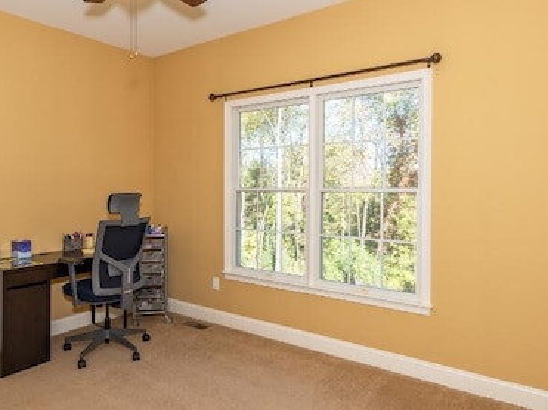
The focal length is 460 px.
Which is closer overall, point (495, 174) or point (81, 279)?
point (495, 174)

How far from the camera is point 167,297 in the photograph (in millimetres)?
4698

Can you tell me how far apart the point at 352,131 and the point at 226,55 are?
1.50 meters

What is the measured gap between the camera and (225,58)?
4.41m

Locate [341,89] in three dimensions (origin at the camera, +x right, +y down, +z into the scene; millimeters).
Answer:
(507, -882, 3693)

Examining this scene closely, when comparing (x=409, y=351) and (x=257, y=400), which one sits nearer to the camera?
(x=257, y=400)

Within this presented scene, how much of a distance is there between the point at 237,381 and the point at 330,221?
1.49 meters

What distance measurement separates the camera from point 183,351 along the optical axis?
3644 mm

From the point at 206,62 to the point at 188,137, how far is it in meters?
0.74

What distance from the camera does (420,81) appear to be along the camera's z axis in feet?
11.1

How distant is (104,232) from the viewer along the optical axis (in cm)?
330

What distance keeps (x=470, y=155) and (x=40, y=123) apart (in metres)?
3.41

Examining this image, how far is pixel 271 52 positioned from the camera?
162 inches

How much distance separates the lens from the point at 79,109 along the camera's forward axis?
4.23 meters

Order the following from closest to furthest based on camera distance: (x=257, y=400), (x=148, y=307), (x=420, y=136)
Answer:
(x=257, y=400) < (x=420, y=136) < (x=148, y=307)

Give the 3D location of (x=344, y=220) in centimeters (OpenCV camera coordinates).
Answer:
(56, 13, 376)

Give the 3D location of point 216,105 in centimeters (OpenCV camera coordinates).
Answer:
(-57, -95, 446)

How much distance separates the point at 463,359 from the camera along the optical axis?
3155mm

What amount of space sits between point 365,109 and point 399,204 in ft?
2.54

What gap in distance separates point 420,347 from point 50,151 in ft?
11.3

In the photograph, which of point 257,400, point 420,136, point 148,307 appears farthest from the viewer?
point 148,307

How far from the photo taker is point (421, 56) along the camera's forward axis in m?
3.36

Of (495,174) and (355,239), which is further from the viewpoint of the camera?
(355,239)
